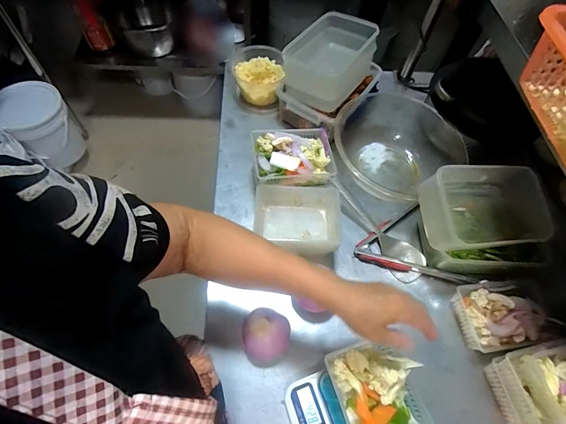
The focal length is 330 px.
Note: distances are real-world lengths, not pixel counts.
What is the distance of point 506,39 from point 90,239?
96.2cm

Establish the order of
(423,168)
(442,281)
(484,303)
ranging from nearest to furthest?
(484,303), (442,281), (423,168)

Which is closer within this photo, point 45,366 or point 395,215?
point 45,366

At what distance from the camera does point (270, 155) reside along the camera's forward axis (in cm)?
62.3

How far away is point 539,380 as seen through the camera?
1.433ft

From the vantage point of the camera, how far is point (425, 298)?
2.013 ft

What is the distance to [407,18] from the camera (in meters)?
1.46

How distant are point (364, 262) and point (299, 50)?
0.49 metres

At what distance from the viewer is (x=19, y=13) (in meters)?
1.83

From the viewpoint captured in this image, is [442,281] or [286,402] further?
[442,281]

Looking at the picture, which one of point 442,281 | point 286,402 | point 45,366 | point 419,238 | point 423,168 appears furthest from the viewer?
point 423,168

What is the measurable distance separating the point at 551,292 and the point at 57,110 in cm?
207.6

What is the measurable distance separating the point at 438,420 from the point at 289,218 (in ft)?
1.40

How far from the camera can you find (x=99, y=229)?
0.786 ft

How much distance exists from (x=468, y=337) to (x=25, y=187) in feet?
2.12

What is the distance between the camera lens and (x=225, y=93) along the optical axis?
848 millimetres

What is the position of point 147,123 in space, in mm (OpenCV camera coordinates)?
(-786, -521, 1989)

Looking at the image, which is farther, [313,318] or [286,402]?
[313,318]

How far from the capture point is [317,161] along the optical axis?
2.097 feet

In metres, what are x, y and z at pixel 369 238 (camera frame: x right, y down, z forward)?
(0.178, 0.053, 0.656)

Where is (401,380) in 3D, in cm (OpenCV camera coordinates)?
(16.2, 22.9, 43.4)

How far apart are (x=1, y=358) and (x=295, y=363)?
45.3cm

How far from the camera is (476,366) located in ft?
1.87
